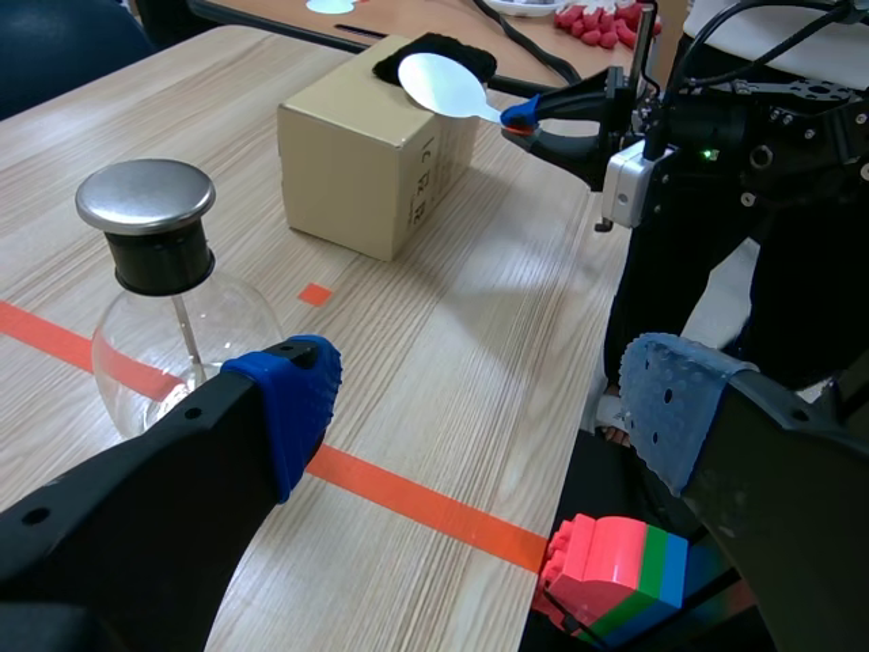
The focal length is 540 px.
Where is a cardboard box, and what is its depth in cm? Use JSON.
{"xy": [370, 159], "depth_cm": 36.0}
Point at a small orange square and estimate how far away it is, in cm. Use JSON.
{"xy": [315, 295], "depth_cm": 38.6}
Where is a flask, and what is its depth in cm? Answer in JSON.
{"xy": [182, 318], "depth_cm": 23.0}
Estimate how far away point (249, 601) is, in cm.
24.8
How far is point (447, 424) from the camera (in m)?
0.324
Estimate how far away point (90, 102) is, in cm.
53.1
